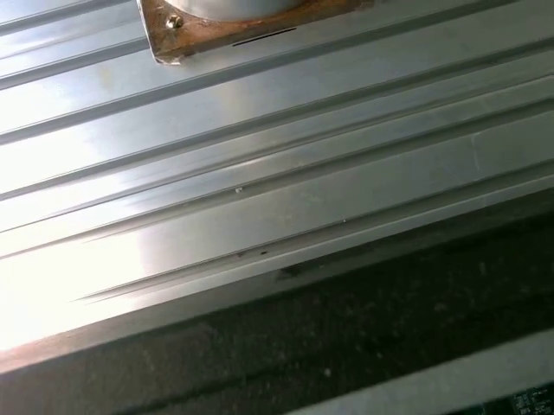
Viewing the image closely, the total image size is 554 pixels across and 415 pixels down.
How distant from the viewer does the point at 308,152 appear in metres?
0.222

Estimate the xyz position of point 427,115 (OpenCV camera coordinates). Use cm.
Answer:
(9.8, -6.3, 22.4)

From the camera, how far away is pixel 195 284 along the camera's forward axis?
21.7cm

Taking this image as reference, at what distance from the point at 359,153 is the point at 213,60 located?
0.115 metres

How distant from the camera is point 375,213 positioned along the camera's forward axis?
0.221 m

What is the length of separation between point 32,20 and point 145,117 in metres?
0.112

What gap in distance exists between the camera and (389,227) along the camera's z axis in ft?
0.720

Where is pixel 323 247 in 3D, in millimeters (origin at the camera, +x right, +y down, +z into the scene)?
(29, 23, 219)

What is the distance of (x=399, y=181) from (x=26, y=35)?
0.894ft

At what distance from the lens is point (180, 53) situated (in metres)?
0.225

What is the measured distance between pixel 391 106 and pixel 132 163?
6.77 inches

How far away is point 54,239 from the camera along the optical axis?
21.7 cm

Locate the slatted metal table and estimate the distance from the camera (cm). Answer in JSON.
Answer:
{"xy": [260, 173], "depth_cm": 22.1}

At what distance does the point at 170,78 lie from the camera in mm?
227

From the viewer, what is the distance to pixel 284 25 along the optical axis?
0.749 ft
